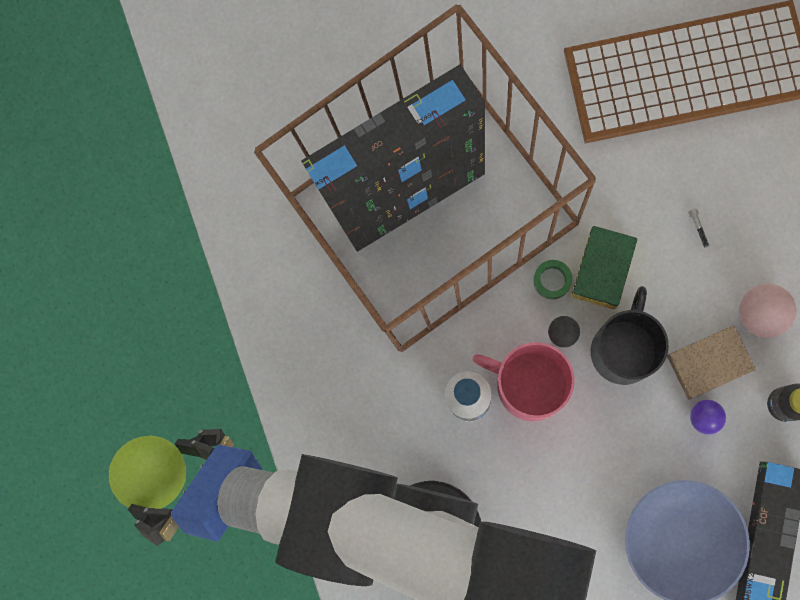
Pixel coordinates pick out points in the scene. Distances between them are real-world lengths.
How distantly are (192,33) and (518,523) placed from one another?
78.5 cm

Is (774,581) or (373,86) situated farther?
(373,86)

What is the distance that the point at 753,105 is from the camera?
4.484 ft

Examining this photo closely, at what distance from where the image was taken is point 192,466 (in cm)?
216.6

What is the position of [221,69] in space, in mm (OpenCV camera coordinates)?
(-242, -313, 1446)

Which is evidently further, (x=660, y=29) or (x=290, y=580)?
(x=290, y=580)

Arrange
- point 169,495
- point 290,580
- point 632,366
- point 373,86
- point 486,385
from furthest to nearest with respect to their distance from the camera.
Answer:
point 290,580
point 373,86
point 632,366
point 486,385
point 169,495

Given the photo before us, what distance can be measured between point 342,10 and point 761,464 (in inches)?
31.54

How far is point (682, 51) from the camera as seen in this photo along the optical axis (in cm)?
138.1

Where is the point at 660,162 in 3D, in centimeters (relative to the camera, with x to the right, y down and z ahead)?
(33.7, -17.8, 137.9)

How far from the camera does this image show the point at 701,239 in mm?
1354

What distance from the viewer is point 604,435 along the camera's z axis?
1.33 meters

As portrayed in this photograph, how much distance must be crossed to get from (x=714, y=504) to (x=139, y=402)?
1286 mm

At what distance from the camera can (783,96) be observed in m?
1.36

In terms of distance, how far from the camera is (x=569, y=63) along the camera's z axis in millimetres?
1394

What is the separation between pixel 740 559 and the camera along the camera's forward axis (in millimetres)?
1272

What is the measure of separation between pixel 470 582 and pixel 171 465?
16.22 inches
